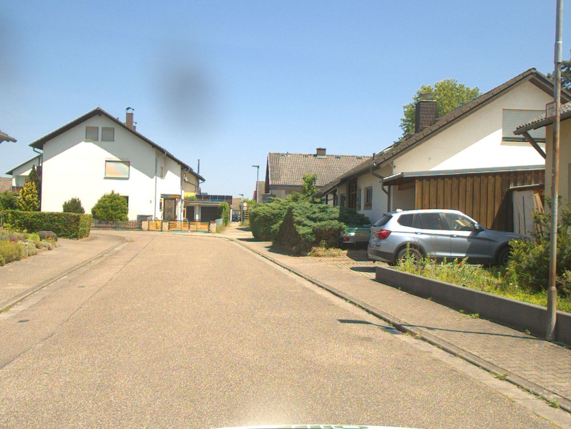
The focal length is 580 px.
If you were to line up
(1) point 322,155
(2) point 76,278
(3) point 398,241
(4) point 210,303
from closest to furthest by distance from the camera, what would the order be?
1. (4) point 210,303
2. (2) point 76,278
3. (3) point 398,241
4. (1) point 322,155

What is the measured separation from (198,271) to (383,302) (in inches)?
252

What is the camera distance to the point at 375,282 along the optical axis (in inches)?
531

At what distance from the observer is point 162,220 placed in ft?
149

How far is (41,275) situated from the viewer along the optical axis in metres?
14.1

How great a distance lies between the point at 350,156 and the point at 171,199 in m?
17.7

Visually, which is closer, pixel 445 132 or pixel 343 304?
pixel 343 304

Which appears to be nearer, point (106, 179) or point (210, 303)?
point (210, 303)

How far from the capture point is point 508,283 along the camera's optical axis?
1073 centimetres

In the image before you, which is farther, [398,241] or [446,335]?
[398,241]

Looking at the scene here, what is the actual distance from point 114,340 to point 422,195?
540 inches

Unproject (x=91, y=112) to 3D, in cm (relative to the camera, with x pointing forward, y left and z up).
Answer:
(4730, 1591, 794)

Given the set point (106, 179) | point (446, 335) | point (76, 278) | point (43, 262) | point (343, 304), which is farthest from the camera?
point (106, 179)

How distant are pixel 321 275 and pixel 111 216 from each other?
3335 centimetres

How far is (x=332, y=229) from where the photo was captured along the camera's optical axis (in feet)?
71.9

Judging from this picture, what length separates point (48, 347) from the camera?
257 inches

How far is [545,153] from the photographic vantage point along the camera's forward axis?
16014 mm

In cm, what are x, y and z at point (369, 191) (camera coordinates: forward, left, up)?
(2800, -409, 104)

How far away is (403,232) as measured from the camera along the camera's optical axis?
15743 millimetres

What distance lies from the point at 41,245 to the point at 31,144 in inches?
1175

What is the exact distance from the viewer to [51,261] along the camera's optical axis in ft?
57.1

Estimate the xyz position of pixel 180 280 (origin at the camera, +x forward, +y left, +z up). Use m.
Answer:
(13.47, 2.45, -1.45)

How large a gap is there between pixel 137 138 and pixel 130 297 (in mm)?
39696
